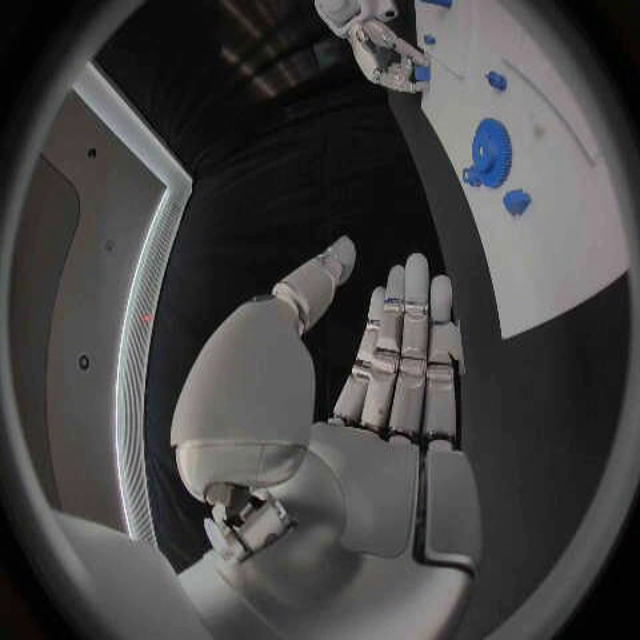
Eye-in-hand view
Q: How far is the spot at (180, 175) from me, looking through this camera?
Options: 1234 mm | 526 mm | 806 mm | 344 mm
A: 1234 mm
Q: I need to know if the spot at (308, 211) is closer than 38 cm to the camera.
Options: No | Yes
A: No
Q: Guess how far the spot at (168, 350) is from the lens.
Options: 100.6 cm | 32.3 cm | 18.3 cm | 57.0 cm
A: 100.6 cm
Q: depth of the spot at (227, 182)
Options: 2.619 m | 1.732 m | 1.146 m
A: 1.146 m
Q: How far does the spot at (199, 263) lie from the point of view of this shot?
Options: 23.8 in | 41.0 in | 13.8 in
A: 41.0 in
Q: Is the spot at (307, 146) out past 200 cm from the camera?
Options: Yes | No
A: No
